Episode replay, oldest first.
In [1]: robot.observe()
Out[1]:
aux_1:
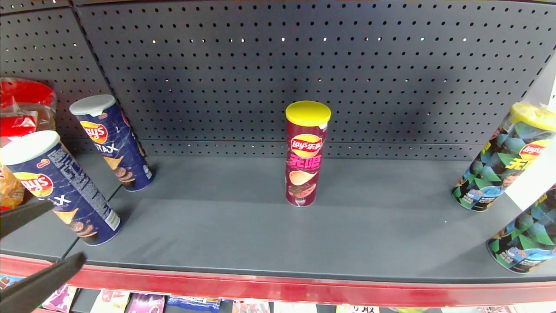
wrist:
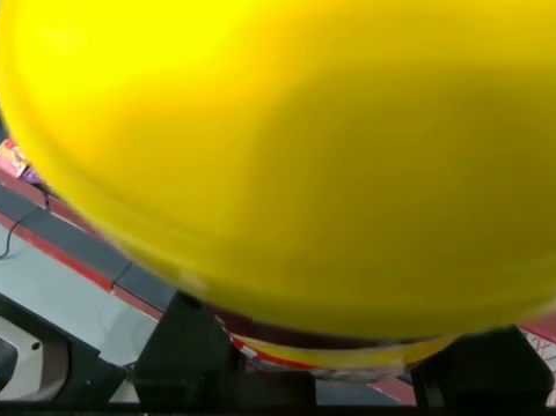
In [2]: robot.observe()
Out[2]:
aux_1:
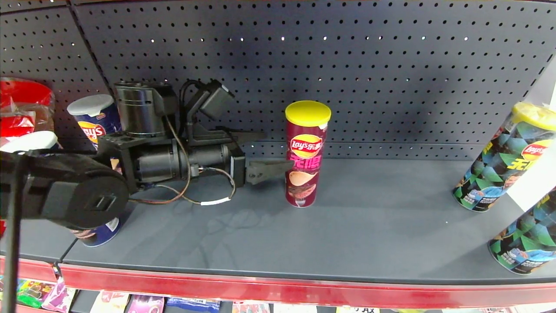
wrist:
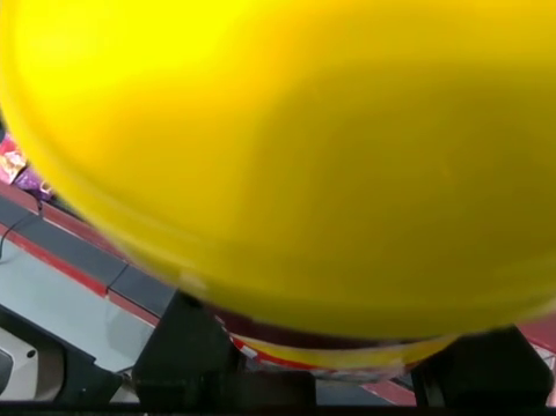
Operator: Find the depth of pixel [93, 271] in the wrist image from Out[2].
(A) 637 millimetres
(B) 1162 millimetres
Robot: (B)
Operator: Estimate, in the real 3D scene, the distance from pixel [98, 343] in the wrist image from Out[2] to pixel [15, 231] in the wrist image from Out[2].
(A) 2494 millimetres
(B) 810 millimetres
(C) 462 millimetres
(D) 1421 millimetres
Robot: (C)
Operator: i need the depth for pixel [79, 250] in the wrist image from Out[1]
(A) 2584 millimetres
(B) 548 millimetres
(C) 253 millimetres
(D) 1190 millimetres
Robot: (D)
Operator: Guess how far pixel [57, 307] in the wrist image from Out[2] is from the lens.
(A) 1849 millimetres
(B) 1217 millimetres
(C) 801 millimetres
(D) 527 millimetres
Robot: (B)
